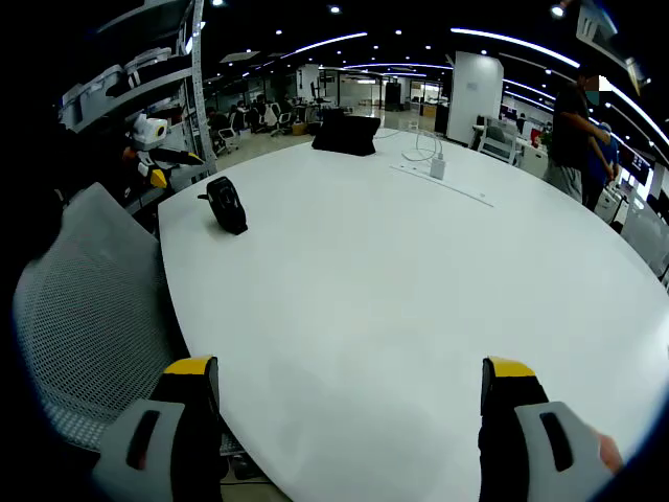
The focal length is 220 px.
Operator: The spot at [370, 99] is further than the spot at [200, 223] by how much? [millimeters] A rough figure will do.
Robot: I'd say 4566 mm.
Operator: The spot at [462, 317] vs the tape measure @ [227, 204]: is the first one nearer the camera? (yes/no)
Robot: Yes.
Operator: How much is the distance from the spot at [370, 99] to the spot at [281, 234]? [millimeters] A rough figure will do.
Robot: About 6354 mm apart.
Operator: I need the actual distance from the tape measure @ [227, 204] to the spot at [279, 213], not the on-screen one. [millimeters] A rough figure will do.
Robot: My estimate is 102 mm.
